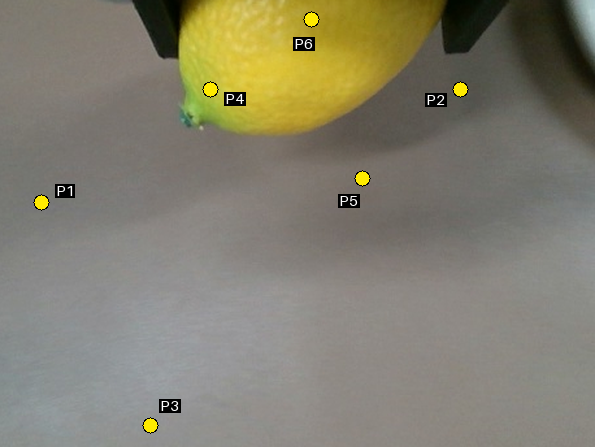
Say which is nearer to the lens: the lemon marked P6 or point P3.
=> the lemon marked P6
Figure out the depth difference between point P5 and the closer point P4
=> 11.0 centimeters
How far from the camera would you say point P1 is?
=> 24.0 centimeters
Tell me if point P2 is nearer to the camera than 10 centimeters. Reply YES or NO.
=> NO
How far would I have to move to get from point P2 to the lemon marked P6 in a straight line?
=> 15.9 centimeters
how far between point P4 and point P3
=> 16.2 centimeters
